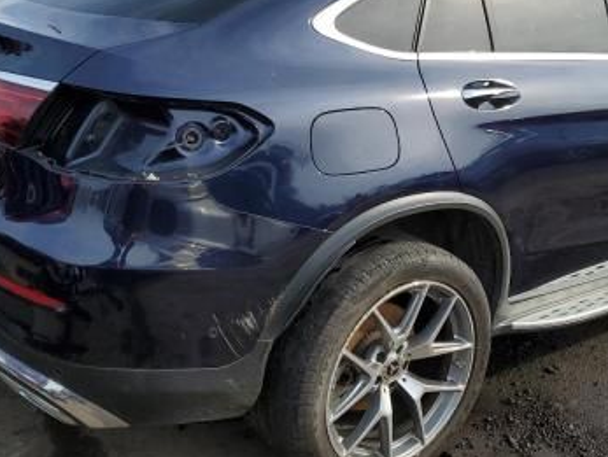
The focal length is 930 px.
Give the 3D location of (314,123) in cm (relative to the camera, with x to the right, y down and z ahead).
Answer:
(3, -27, 240)

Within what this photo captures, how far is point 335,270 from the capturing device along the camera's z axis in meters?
2.57

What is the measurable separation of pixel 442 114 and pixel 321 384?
0.83 meters

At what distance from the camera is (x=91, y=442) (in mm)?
3076

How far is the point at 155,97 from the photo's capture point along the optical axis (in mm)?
2271

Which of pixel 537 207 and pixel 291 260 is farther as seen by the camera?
pixel 537 207

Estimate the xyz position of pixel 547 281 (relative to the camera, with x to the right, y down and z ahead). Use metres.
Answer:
(0.84, 0.18, 3.16)

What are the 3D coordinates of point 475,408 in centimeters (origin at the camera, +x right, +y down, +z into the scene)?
(62, 65, 333)

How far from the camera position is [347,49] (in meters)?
2.56

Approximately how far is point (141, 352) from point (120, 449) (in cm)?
81

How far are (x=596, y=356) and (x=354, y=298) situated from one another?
1.64 metres

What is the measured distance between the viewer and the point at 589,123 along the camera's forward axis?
3053mm

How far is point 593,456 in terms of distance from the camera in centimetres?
308

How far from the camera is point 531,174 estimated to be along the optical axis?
114 inches

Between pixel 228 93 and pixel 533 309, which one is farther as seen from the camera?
pixel 533 309

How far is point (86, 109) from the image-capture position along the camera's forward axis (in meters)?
2.32

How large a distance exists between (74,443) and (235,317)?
3.21 feet

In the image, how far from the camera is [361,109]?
2.49m

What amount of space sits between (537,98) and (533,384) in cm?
119

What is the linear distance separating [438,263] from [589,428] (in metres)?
1.01

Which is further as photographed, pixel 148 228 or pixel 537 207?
pixel 537 207
